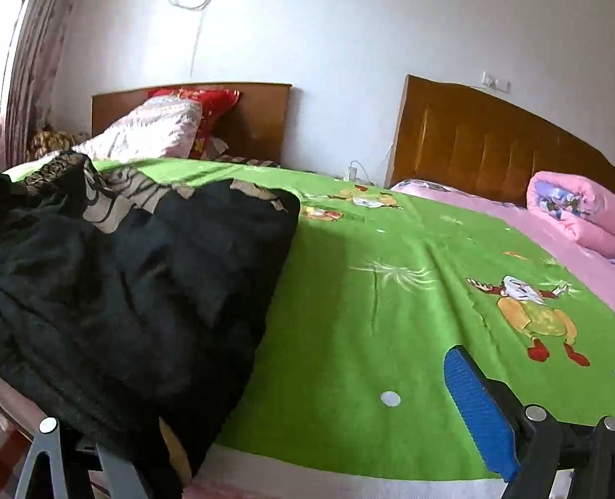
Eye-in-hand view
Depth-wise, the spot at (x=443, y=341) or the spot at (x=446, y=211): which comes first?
The spot at (x=443, y=341).
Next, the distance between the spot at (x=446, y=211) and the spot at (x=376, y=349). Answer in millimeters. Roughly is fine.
423 mm.
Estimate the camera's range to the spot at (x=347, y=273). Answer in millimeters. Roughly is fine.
245 mm.
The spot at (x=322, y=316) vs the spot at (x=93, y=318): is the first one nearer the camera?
No.
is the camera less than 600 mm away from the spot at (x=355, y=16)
No.
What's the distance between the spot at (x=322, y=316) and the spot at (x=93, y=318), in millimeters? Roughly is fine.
134 mm.
